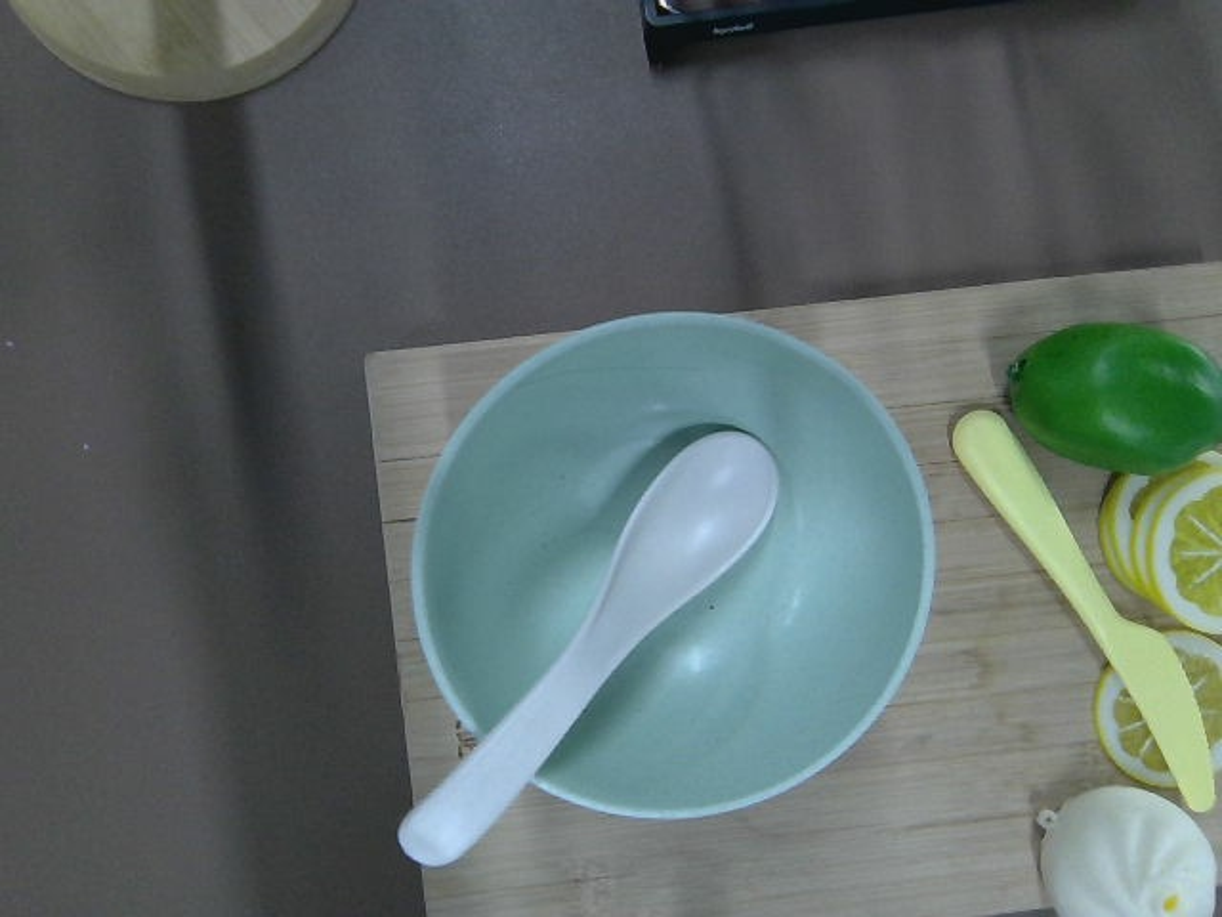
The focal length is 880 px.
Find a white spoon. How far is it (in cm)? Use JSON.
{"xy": [631, 610], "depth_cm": 25.4}
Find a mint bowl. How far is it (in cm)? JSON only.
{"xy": [841, 575], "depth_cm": 26.3}
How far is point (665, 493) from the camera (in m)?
0.264
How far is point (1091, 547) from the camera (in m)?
0.335
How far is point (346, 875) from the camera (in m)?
0.343
